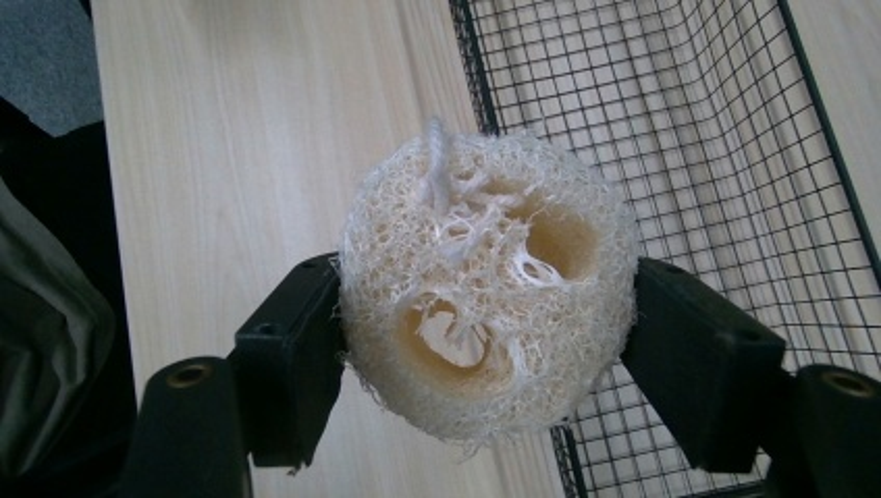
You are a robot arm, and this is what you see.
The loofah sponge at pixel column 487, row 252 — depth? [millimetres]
70 mm.
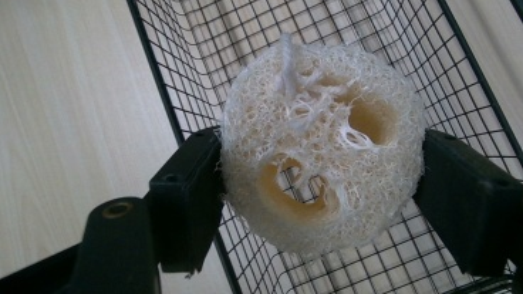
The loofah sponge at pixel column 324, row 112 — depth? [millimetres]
70 mm.
